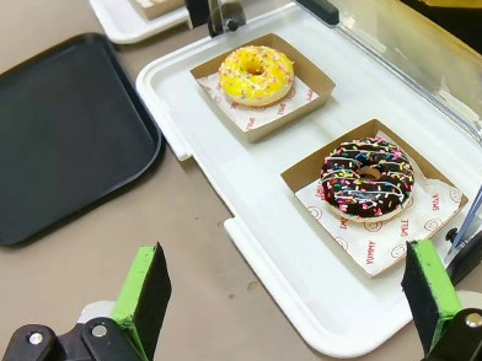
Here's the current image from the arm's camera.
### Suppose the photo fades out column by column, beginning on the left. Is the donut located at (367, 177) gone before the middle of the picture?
No

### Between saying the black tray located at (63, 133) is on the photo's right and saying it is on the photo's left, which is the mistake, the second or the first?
The first

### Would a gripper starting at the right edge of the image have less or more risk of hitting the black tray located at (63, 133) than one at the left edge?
Less

